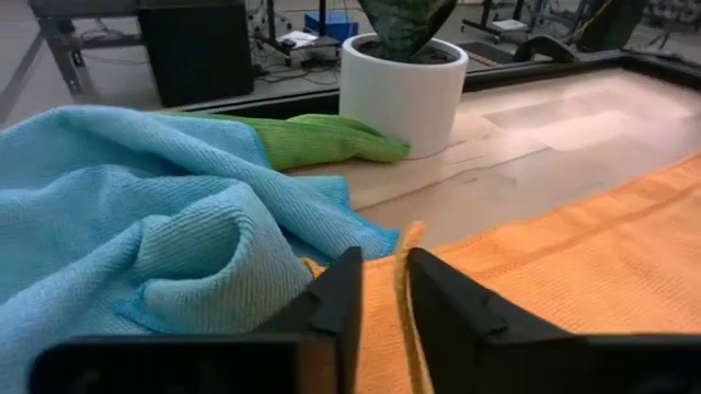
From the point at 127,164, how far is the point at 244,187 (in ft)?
0.251

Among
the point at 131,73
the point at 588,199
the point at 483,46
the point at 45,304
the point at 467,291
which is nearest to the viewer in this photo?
the point at 467,291

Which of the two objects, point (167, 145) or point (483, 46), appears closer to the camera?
point (167, 145)

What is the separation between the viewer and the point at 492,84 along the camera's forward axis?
419 mm

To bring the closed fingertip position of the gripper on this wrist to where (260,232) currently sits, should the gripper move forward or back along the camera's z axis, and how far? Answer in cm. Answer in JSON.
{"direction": "forward", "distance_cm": 2.4}

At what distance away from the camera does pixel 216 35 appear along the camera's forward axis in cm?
216.3

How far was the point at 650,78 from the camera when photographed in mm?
494

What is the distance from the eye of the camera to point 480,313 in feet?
0.213

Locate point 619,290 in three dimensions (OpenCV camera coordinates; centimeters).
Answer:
(14.1, 4.8, 18.6)

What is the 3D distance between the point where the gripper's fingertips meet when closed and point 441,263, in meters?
0.021

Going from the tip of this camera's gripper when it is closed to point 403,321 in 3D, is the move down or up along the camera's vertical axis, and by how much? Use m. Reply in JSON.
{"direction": "down", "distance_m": 0.033}

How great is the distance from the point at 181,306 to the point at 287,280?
40 millimetres

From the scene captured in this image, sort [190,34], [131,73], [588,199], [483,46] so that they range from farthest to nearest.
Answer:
1. [483,46]
2. [131,73]
3. [190,34]
4. [588,199]

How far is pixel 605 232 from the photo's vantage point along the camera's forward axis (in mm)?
222

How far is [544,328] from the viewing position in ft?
0.196

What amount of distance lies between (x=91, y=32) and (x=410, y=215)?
307.3 centimetres

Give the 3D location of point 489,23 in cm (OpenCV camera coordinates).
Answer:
(159.6, -208.4, 414.4)

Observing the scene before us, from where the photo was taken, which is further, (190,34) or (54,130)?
(190,34)

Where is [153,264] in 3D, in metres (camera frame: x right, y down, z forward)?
(-0.082, 0.026, 0.145)

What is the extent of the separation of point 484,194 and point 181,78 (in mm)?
2391

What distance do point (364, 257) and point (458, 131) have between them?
0.192 m

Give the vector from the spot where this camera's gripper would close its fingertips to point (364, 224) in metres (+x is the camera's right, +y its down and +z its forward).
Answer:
(-0.004, -0.005, 0.091)

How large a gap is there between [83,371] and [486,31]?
463.6cm

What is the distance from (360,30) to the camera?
3868 millimetres

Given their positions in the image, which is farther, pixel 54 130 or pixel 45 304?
pixel 54 130

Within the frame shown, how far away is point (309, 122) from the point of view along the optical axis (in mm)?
251

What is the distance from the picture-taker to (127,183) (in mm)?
172
